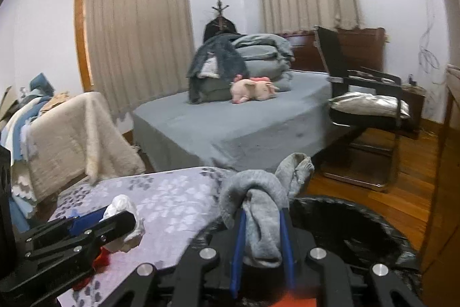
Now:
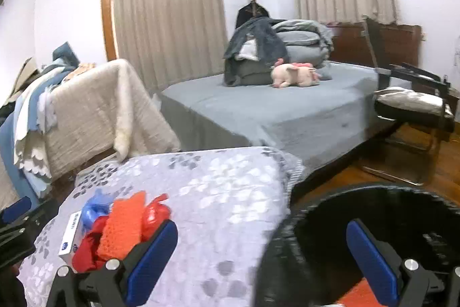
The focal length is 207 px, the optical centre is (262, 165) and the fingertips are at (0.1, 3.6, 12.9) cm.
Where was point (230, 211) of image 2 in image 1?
[168, 223]
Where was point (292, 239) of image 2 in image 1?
[204, 244]
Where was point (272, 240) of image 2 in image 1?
[190, 245]
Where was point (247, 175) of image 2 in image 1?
[185, 193]
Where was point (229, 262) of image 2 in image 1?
[161, 262]
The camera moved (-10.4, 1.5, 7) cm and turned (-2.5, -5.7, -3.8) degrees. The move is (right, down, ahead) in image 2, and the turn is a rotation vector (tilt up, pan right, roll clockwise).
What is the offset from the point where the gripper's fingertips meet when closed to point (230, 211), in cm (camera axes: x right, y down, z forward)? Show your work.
Same point in image 1: (168, 223)
Lens distortion: too large to triangulate
Estimated depth ~ 31.2 cm
Right of the camera ~ -5.0 cm
Down from the camera ~ 7.2 cm
Offset = (right, down, depth) - fingertips = (-5.0, 7.2, 31.2) - (0.1, 3.6, 12.9) = (-5.1, 3.6, 18.3) cm
Would closing now pinch that exact spot? no
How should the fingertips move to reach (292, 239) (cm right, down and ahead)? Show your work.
Same point in image 1: (204, 244)
Lens distortion: too large to triangulate
Estimated depth ~ 24.0 cm
Right of the camera ~ 3.6 cm
Down from the camera ~ 9.2 cm
Offset = (right, down, depth) - fingertips = (3.6, 9.2, 24.0) - (0.1, 3.6, 12.9) = (3.5, 5.6, 11.1) cm
Would closing now pinch that exact spot? no
